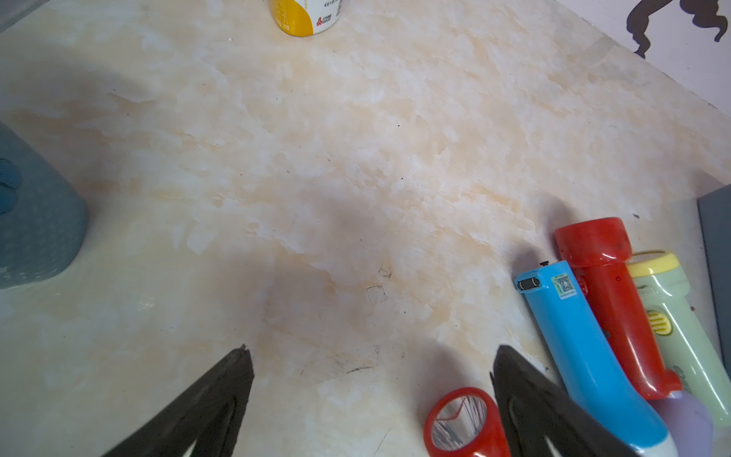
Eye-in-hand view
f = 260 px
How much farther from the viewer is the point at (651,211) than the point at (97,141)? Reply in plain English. The depth of the point at (651,211) minus the depth of the point at (97,141) comes out to 11.9 centimetres.
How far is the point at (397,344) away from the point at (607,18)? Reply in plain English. Straight-line distance, the point at (397,344) to the point at (607,18): 56.9 centimetres.
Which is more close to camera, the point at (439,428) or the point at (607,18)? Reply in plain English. From the camera's viewpoint, the closer of the point at (439,428) and the point at (607,18) is the point at (439,428).
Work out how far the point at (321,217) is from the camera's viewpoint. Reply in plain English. The point at (321,217) is at a depth of 18.1 centimetres.
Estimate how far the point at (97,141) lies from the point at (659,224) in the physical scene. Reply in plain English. The vector from the point at (659,224) to the point at (97,141) has a length of 50.1 centimetres.
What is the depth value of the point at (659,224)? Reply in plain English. The point at (659,224) has a depth from the camera of 27.5 centimetres.
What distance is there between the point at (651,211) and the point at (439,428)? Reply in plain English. In the real scene, the point at (651,211) and the point at (439,428) are separated by 32.4 centimetres, point to point.
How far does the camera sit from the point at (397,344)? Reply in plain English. The estimated depth of the point at (397,344) from the camera is 16.9 centimetres.
